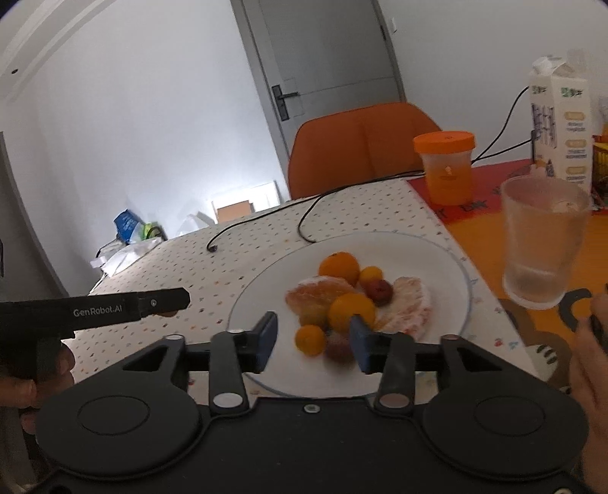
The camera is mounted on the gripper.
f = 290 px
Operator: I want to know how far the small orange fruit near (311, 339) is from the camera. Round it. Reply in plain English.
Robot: Estimated at 22 cm.
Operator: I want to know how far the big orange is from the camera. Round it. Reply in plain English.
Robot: Estimated at 28 cm.
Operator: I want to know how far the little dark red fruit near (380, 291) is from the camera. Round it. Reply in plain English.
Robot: Estimated at 25 cm.
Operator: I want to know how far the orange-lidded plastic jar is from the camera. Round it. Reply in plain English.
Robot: Estimated at 39 cm.
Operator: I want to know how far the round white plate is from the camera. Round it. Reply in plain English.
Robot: Estimated at 24 cm.
